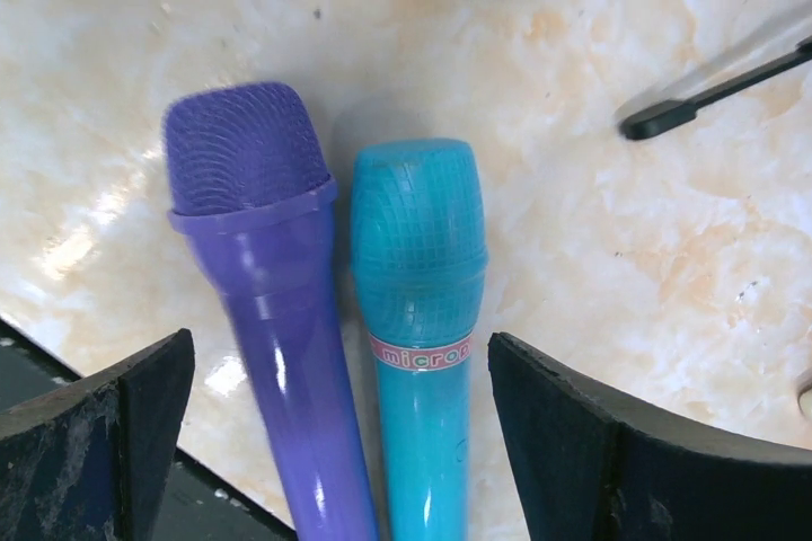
Which side would I find the light blue microphone at pixel (417, 230) on relative to my fingers, left or right?
Answer: Hmm, right.
Compute the distance from the fingertips to the purple microphone at pixel (252, 180).
Answer: It measures 2.2 inches.
What is the remaining forward travel for the fingers to reach the light blue microphone at pixel (417, 230)?
Answer: Approximately 0.8 inches.
